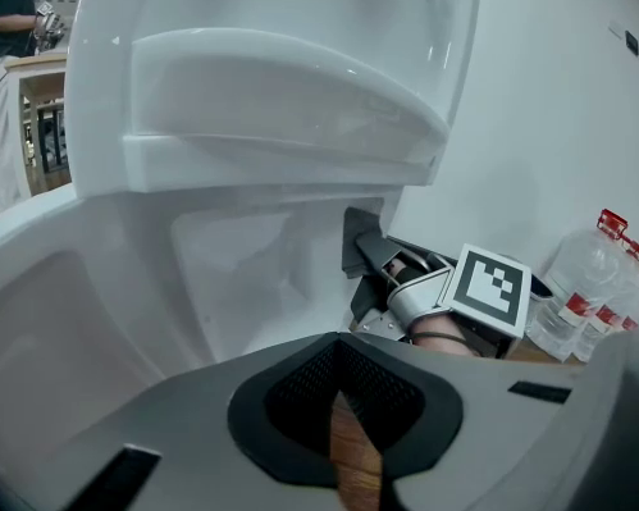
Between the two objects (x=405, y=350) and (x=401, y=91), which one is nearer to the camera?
(x=401, y=91)

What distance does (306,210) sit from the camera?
34.0 cm

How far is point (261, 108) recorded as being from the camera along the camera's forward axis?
0.06m

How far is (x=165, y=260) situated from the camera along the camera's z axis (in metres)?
0.11

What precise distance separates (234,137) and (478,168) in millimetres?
736

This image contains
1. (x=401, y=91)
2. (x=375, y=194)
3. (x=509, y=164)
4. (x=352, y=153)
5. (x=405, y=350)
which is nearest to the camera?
(x=401, y=91)

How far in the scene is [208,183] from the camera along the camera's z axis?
7.2 centimetres

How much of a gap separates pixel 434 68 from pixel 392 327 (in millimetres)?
247

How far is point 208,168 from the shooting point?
6.8 cm

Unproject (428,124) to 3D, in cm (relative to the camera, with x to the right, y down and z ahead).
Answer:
(5.9, -7.1, 8.1)

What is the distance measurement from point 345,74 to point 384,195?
0.603ft

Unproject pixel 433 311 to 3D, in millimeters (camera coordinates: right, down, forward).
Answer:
(86, 45, 132)

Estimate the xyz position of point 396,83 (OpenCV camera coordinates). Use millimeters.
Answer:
(30, -69, 56)

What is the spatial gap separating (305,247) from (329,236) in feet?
0.20

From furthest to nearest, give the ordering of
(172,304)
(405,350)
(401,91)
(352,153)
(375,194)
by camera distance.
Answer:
(375,194)
(172,304)
(352,153)
(405,350)
(401,91)

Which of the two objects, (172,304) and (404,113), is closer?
(404,113)

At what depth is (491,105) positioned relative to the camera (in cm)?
36.3

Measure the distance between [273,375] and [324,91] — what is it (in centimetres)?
10.7

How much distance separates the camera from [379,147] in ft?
0.34

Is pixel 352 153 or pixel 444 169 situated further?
pixel 444 169

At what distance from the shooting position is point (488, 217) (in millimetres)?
531

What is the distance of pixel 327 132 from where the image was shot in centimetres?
7.8

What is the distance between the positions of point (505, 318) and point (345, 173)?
5.98 inches
